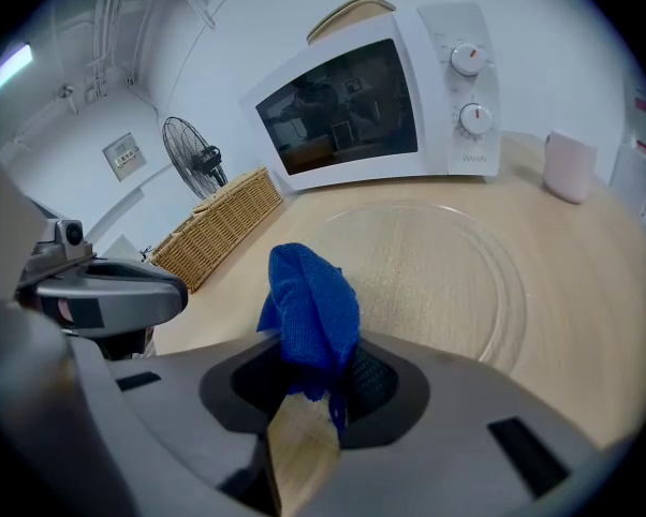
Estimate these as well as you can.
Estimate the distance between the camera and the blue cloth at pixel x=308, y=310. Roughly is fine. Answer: roughly 3 inches
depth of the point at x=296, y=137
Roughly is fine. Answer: roughly 11 inches
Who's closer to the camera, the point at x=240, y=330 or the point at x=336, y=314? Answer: the point at x=336, y=314
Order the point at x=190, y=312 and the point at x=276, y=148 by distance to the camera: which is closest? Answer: the point at x=190, y=312
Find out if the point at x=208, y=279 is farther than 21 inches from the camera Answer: no
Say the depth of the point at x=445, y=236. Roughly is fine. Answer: roughly 6 inches
